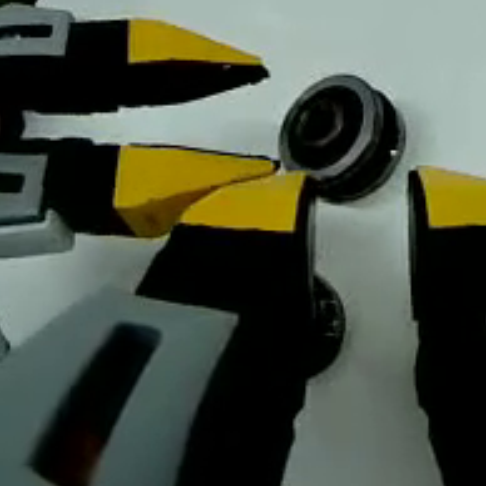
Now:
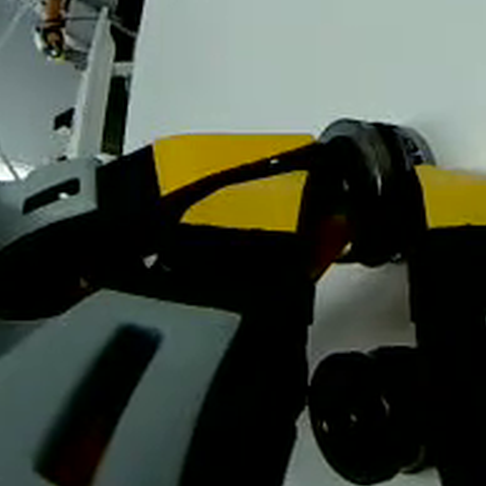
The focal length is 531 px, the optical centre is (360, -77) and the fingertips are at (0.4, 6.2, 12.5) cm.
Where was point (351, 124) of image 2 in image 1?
[362, 85]
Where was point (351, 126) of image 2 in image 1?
[361, 87]
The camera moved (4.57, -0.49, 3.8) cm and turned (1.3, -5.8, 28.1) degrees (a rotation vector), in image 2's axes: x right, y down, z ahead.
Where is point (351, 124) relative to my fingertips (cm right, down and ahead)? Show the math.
Same point in image 1: (362, 85)
Lens distortion: large, but it mostly cancels out here
With the camera's turn undone = (362, 85) rotated by (-1.3, 5.8, -28.1) degrees = (495, 66)
Disparity in x = 495 - 351 = 144 px
Pixels from centre = 495 - 360 = 135 px
Depth = (focal length · move right - pixels from centre · move ahead) / disparity = (531 · 4.57 - 135 · 3.8) / 144 = (2426.67 - 513) / 144 = 1913.67 / 144 = 13.3 cm
Right of the camera ≈ -0.2 cm
Down from the camera ≈ 5.3 cm
From the fingertips = (right, down, depth) - fingertips = (-0.2, 5.3, 13.3) - (0.4, 6.2, 12.5) = (-0.6, -0.9, 0.8) cm
Between the fingers? maybe
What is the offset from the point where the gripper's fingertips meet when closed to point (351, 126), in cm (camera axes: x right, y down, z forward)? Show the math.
Same point in image 1: (361, 87)
Lens distortion: large, but it mostly cancels out here
With the camera's turn undone = (361, 87) rotated by (-1.3, 5.8, -28.1) degrees = (495, 69)
Disparity in x = 495 - 351 = 144 px
Pixels from centre = 495 - 360 = 135 px
Depth = (focal length · move right - pixels from centre · move ahead) / disparity = (531 · 4.57 - 135 · 3.8) / 144 = (2426.67 - 513) / 144 = 1913.67 / 144 = 13.3 cm
Right of the camera ≈ -0.2 cm
Down from the camera ≈ 5.3 cm
From the fingertips = (right, down, depth) - fingertips = (-0.2, 5.3, 13.3) - (0.4, 6.2, 12.5) = (-0.6, -0.9, 0.8) cm
Between the fingers? maybe
